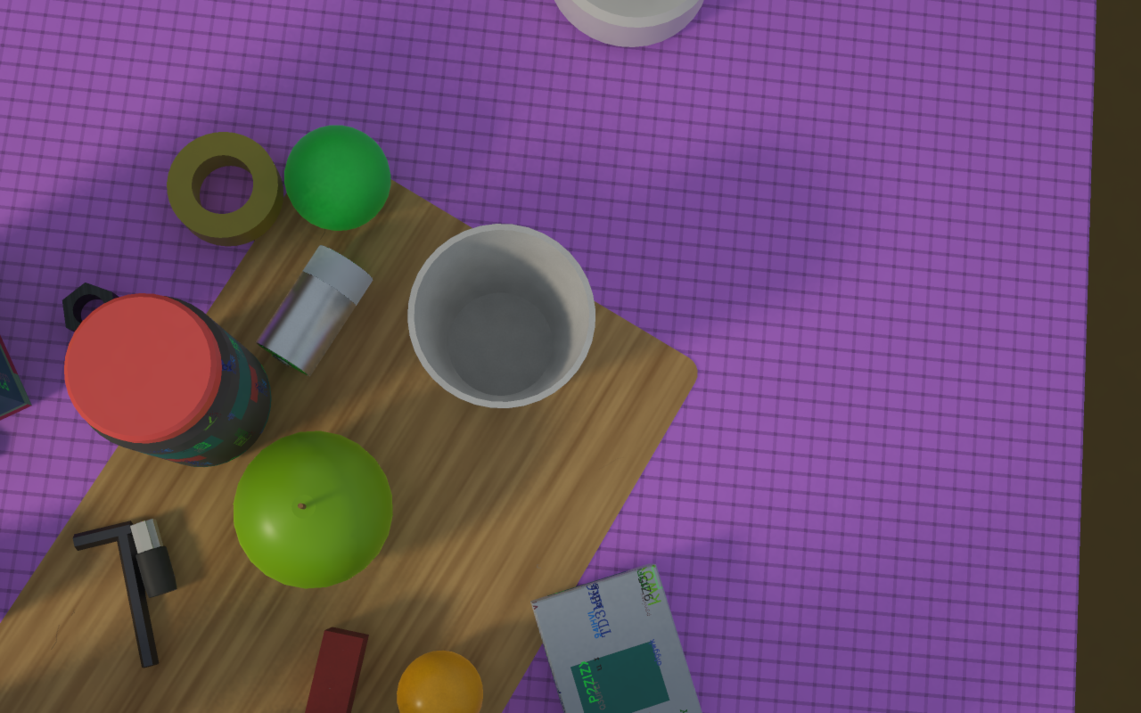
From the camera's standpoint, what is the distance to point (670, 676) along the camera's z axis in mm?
640

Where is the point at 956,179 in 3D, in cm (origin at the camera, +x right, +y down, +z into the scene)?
(21.8, -10.0, 72.1)

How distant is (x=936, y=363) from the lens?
2.310 ft

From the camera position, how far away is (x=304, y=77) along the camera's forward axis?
0.706 metres

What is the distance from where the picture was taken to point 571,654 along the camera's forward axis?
639mm

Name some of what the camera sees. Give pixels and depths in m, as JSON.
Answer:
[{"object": "plug", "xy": [153, 559], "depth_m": 0.648}, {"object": "cup", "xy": [501, 315], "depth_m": 0.688}]

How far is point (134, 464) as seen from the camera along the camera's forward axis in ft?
2.192

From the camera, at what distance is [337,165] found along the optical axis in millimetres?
643

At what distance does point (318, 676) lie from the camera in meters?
0.628

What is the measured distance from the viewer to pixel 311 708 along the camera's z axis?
625 millimetres

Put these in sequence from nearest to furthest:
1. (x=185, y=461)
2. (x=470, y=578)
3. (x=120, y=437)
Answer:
1. (x=120, y=437)
2. (x=185, y=461)
3. (x=470, y=578)

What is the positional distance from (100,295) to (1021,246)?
50.1cm

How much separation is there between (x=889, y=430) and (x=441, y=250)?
0.876 feet

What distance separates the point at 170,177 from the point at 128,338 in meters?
0.154

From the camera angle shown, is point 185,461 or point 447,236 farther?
point 447,236

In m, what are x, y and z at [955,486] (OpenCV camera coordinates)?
(0.209, 0.070, 0.694)

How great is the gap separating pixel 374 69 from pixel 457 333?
0.157 meters

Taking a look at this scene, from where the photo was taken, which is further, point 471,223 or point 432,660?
point 471,223
